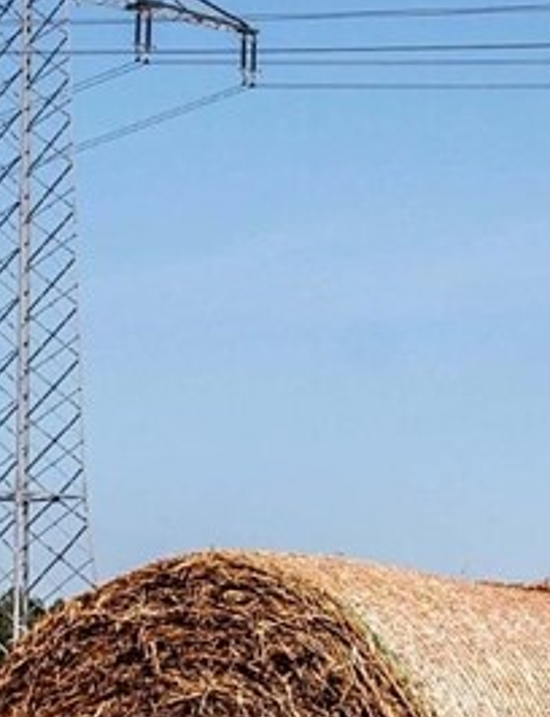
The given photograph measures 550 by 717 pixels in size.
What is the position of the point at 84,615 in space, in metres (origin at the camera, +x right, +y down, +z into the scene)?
(-0.61, 0.82, 8.23)

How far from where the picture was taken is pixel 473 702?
24.3 ft

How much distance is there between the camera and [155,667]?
7989mm

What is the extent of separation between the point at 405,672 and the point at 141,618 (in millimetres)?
1095

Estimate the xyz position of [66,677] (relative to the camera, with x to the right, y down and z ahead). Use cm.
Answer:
(-67, 102, 826)

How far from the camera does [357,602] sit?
24.6ft

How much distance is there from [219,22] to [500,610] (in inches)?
1147

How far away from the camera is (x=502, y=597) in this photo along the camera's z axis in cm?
815

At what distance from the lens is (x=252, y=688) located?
773 cm

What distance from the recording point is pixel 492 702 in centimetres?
744

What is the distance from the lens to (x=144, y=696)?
26.4 ft

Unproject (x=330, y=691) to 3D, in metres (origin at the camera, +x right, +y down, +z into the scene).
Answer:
(0.16, 0.96, 7.49)

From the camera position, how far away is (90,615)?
8.20 m

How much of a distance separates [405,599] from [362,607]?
0.75 ft

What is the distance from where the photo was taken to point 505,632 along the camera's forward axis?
781 cm
